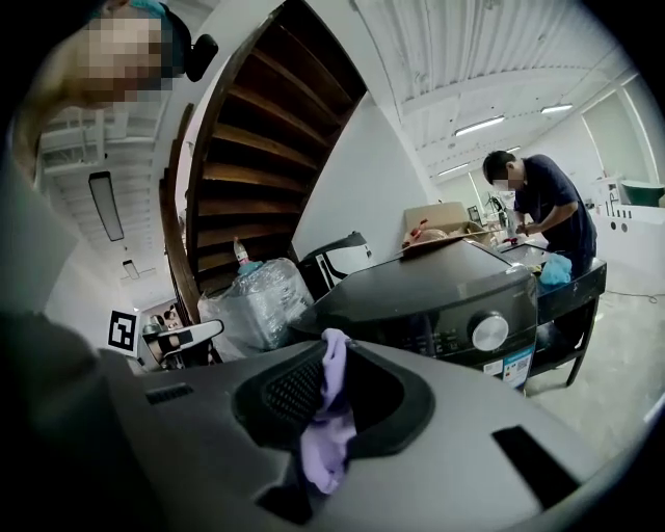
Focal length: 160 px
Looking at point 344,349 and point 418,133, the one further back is point 418,133.
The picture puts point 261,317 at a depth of 0.66 meters.
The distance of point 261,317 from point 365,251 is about 0.99 meters.
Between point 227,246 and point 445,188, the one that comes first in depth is point 227,246.
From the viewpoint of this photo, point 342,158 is 1.52 meters away.
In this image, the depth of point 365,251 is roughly 1.37 meters.
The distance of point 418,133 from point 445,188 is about 3.49 meters.
